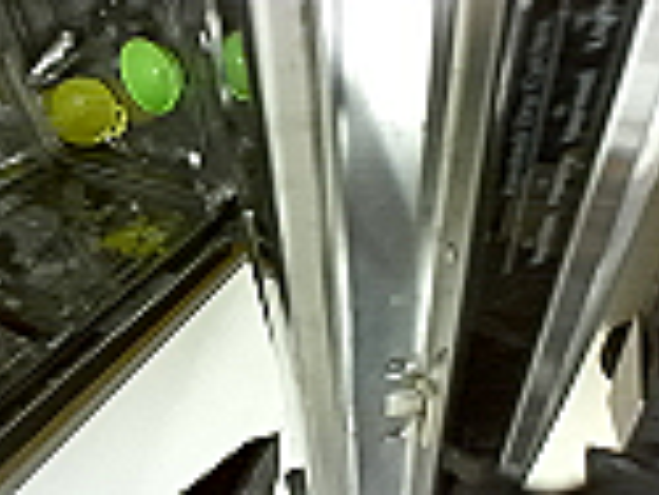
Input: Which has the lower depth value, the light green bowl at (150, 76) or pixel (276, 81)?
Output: Pixel (276, 81)
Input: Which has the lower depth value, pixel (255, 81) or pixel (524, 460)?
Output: Pixel (255, 81)
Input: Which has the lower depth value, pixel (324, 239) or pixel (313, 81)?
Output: Pixel (313, 81)
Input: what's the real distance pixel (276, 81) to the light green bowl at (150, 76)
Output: 766 mm
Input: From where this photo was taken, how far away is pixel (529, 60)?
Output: 113 mm
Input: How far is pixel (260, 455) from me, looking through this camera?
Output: 110 mm
